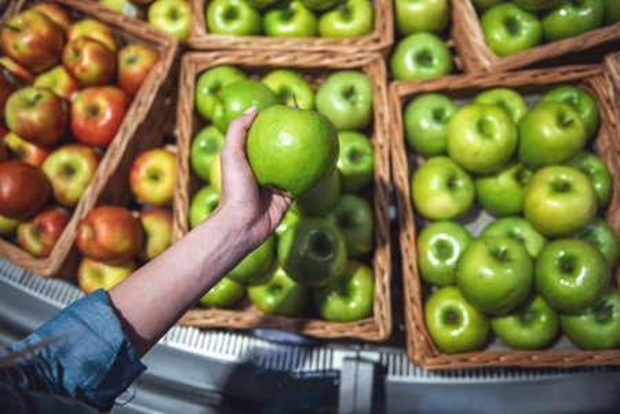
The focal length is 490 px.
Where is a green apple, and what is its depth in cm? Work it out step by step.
Location: (292, 149)
Opposite edges: (250, 130), (335, 169)
Size in the image = √((335 - 250)² + (169 - 130)²) = 94 px
Actual size ≈ 8.1 cm
Depth = focal length × actual size / size in the image = 490 × 8.1 / 94 = 42.2 cm
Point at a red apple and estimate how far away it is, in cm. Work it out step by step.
Location: (109, 233)
Opposite edges: (76, 235), (141, 233)
Size in the image = √((141 - 76)² + (235 - 233)²) = 65 px
Actual size ≈ 7.4 cm
Depth = focal length × actual size / size in the image = 490 × 7.4 / 65 = 55.8 cm
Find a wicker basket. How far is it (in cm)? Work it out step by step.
Location: (378, 192)
Opposite edges: (265, 51), (325, 336)
Size in the image = √((325 - 265)² + (336 - 51)²) = 291 px
Actual size ≈ 35.4 cm
Depth = focal length × actual size / size in the image = 490 × 35.4 / 291 = 59.6 cm
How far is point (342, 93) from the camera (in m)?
0.624
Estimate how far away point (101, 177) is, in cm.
59.3
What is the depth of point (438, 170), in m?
0.592
